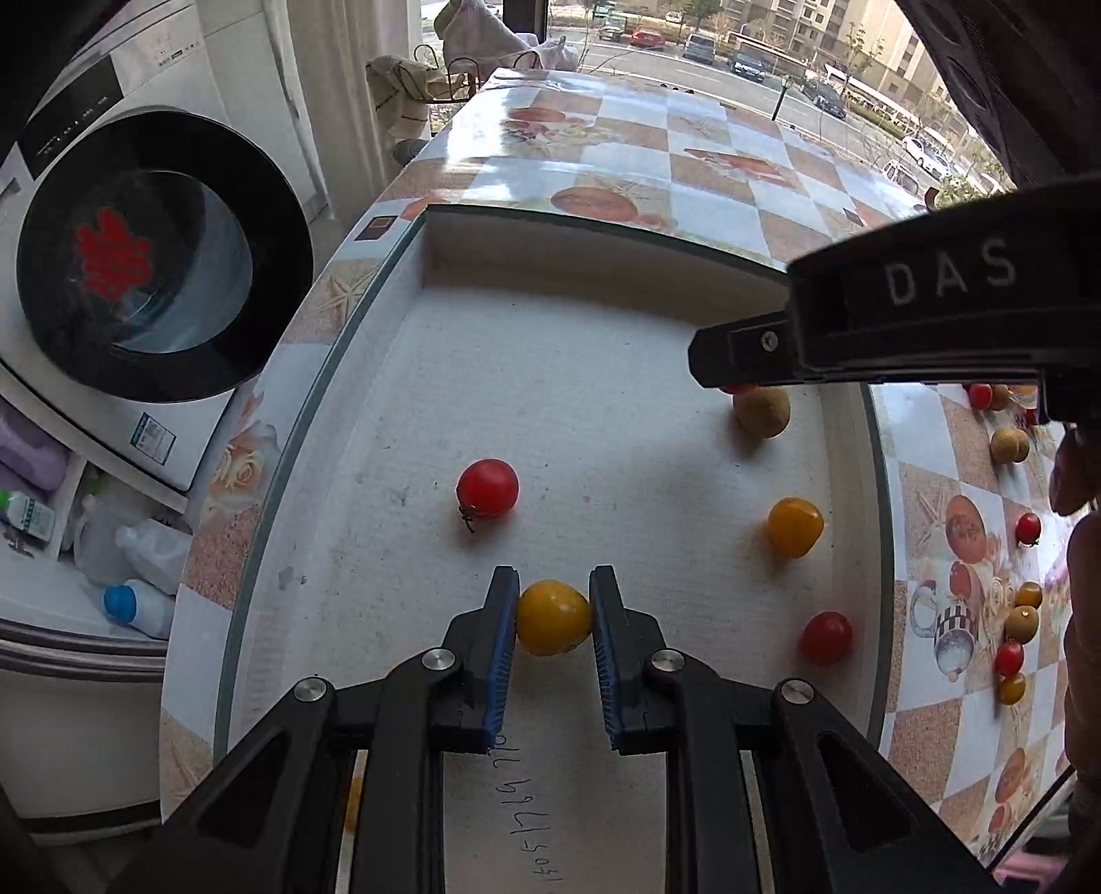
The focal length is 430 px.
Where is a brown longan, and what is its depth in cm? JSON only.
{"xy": [761, 411], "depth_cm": 14.8}
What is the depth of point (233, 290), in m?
0.425
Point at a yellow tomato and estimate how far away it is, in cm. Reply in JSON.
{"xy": [552, 617], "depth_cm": 10.5}
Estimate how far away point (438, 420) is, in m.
0.159
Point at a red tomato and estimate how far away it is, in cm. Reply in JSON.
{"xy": [487, 487], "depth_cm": 13.1}
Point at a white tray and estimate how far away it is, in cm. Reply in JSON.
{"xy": [427, 331], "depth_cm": 17.6}
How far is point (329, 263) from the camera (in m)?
0.200
